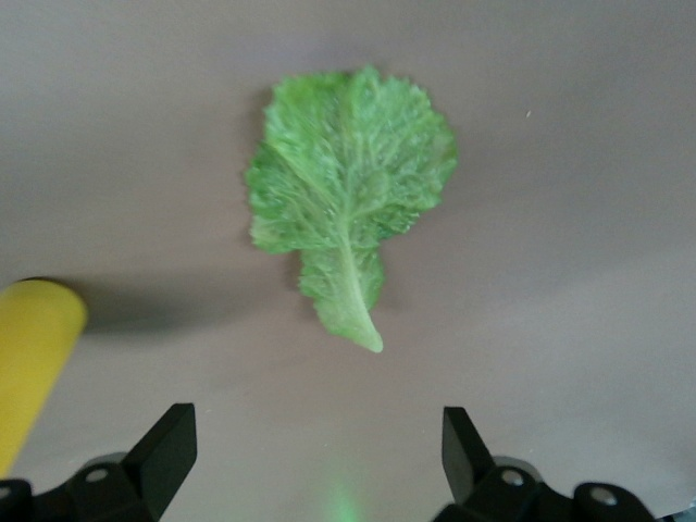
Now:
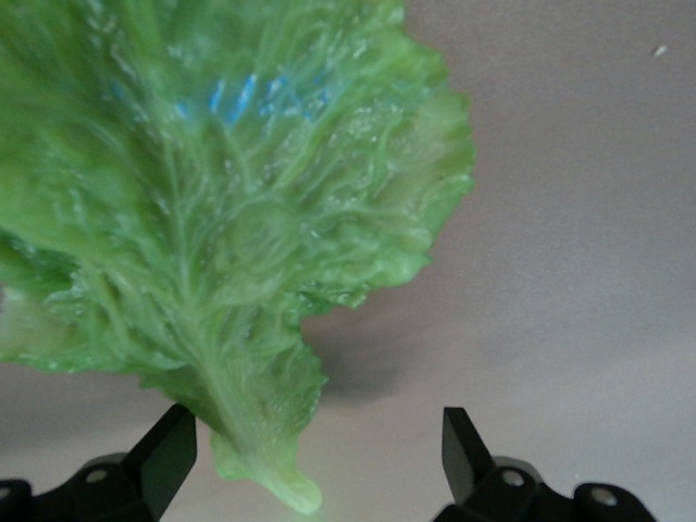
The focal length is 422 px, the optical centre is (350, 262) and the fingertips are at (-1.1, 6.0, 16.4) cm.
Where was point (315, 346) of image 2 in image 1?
[381, 258]
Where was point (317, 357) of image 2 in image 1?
[381, 265]
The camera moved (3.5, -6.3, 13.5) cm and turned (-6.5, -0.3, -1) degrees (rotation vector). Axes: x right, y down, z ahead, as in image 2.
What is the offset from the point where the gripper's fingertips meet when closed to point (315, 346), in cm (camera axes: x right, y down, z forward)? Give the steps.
Match in image 1: (381, 258)
Lens distortion: small
Corrected for the turn = (381, 258) rotated by (6.5, 0.3, 1) degrees = (384, 210)
Parallax in y = 210 − 346 = -136 px
Pixels from centre = 210 − 262 = -52 px
Depth = (focal length × move down − pixels from centre × move ahead) ÷ parallax = (422 × (-6.3) − (-52) × 13.5) ÷ (-136) = (-2658.6 − (-702)) ÷ (-136) = -1956.6 ÷ (-136) = 14.4 cm
Right of the camera = (x − centre x) × depth ÷ focal length = (315 − 350) × 14.4 ÷ 422 = -1.2 cm
Down from the camera = (y − centre y) × depth ÷ focal length = (346 − 262) × 14.4 ÷ 422 = 2.9 cm
From the fingertips = (right, down, depth) − fingertips = (-1.2, 2.9, 14.4) − (-1.1, 6.0, 16.4) = (-0.1, -3.1, -2.0) cm
Between the fingers? no
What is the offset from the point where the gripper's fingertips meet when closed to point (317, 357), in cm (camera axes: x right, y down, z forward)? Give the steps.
Match in image 1: (381, 265)
Lens distortion: small
Corrected for the turn = (381, 265) rotated by (6.5, 0.3, 1) degrees = (384, 218)
Parallax in y = 218 − 357 = -139 px
Pixels from centre = 218 − 262 = -44 px
Depth = (focal length × move down − pixels from centre × move ahead) ÷ parallax = (422 × (-6.3) − (-44) × 13.5) ÷ (-139) = (-2658.6 − (-594)) ÷ (-139) = -2064.6 ÷ (-139) = 14.9 cm
Right of the camera = (x − centre x) × depth ÷ focal length = (317 − 350) × 14.9 ÷ 422 = -1.2 cm
Down from the camera = (y − centre y) × depth ÷ focal length = (357 − 262) × 14.9 ÷ 422 = 3.4 cm
From the fingertips = (right, down, depth) − fingertips = (-1.2, 3.4, 14.9) − (-1.1, 6.0, 16.4) = (-0.1, -2.6, -1.5) cm
Between the fingers? no
